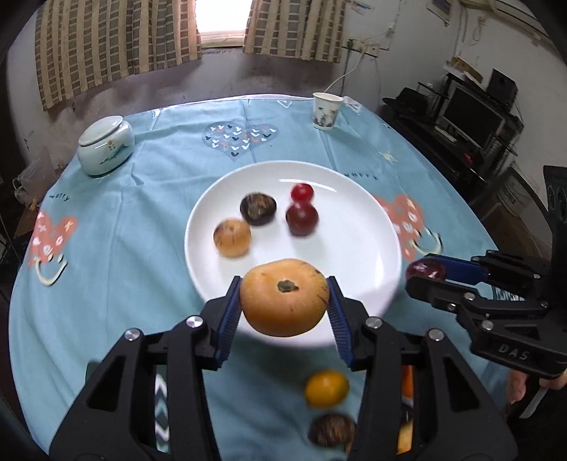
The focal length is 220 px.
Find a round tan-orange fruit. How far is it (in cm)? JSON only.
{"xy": [284, 296], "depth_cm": 9.8}
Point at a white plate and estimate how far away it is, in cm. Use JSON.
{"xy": [358, 226], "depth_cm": 29.0}
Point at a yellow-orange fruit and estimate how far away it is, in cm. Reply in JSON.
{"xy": [325, 389], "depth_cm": 14.2}
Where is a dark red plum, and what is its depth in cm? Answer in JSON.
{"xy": [301, 219], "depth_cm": 25.2}
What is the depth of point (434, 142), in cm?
86.6
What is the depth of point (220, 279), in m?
0.219
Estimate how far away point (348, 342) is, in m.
0.071
